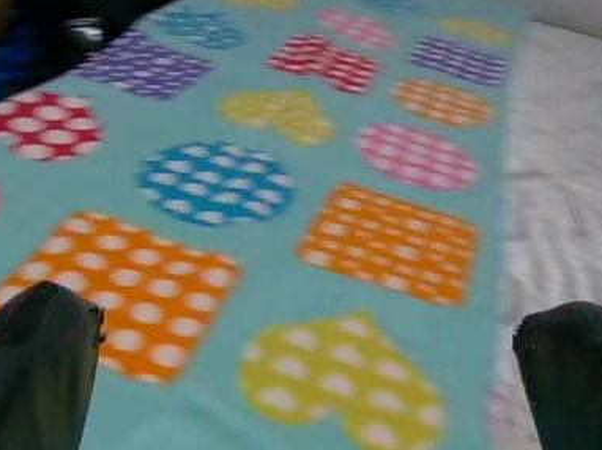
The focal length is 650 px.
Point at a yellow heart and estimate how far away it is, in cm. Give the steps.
Position in the image: (342, 384)
Edge pixels: (251, 341), (442, 410)
Size in the image = √((442 − 251)² + (410 − 341)²) = 203 px
Physical size ≈ 12.6 cm
Distance from the camera = focal length × physical size ÷ size in the image = 650 × 12.6 ÷ 203 = 40.3 cm
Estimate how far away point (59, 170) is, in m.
0.531
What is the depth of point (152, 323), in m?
0.413
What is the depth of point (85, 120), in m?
0.605
